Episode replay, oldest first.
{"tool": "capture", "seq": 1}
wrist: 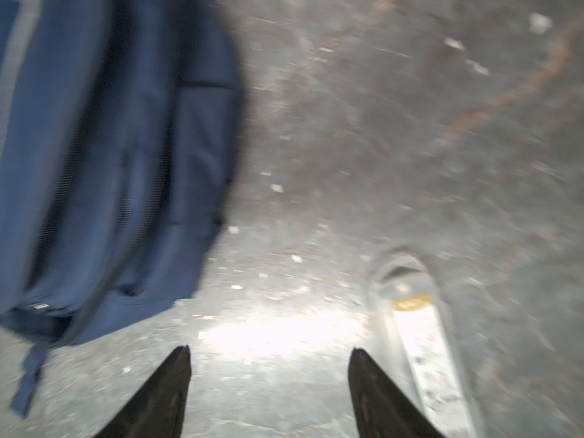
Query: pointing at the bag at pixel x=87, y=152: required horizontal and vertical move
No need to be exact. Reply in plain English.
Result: Shift it 0.11 metres left and 0.05 metres up.
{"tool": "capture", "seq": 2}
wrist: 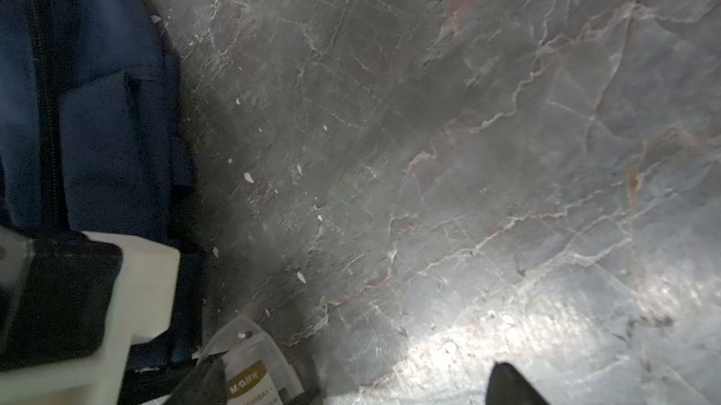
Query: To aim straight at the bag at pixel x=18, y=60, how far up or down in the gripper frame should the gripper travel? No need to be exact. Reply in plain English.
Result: About 0.05 metres up.
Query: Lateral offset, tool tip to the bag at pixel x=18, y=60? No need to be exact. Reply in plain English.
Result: Estimate: 0.15 metres left.
